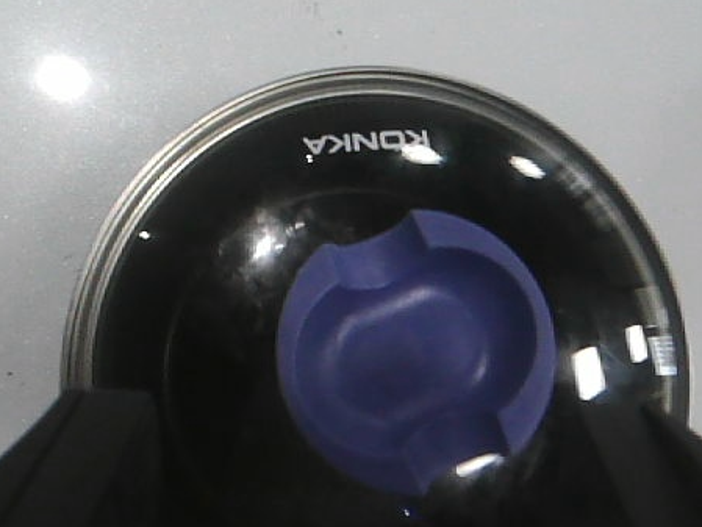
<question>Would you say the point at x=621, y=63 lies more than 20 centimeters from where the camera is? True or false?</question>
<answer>true</answer>
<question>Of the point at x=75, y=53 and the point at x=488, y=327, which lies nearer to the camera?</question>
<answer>point at x=488, y=327</answer>
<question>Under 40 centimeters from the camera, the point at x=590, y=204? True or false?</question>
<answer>true</answer>
